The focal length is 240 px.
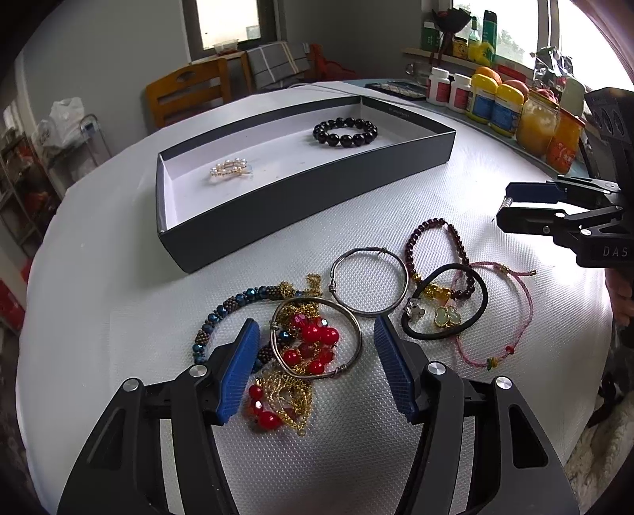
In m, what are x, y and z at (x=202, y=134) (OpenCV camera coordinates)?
(-0.133, -0.148, 0.234)

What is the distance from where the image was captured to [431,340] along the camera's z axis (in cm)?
11.4

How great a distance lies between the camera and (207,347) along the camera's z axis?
12.3cm

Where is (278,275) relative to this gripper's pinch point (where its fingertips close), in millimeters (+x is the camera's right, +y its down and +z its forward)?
(-24, -26, 22)

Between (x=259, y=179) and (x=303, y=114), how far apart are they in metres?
0.139

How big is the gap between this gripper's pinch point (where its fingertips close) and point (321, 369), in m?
0.027

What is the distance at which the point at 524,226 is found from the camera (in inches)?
4.58

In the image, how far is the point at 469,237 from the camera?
165mm

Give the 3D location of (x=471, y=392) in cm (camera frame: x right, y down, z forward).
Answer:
(5.2, 4.4, 6.1)

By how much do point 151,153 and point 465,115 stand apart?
0.645 m

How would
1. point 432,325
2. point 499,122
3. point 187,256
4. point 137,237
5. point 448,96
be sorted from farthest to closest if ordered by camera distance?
point 448,96
point 499,122
point 137,237
point 187,256
point 432,325

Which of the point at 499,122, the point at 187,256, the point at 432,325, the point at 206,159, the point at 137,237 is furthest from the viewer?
the point at 499,122

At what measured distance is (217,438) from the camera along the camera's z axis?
0.297ft

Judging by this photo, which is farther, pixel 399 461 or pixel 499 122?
pixel 499 122

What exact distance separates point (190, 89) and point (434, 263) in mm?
1291

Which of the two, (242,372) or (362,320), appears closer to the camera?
(242,372)

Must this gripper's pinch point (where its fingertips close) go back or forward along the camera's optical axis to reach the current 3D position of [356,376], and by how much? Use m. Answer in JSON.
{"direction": "back", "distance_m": 0.020}

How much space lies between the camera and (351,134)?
28.7 cm

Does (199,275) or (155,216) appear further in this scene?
(155,216)

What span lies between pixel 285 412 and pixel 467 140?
418 mm

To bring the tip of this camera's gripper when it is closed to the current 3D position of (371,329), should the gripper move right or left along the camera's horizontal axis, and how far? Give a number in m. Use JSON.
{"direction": "right", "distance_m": 0.030}

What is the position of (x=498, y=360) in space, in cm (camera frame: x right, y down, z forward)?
(10.5, 5.7, 10.3)

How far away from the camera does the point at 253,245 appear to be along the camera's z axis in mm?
171

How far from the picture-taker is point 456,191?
205mm

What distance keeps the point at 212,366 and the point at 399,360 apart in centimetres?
6.7

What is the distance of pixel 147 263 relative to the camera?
0.167 meters

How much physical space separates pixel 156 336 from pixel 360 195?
0.191 m
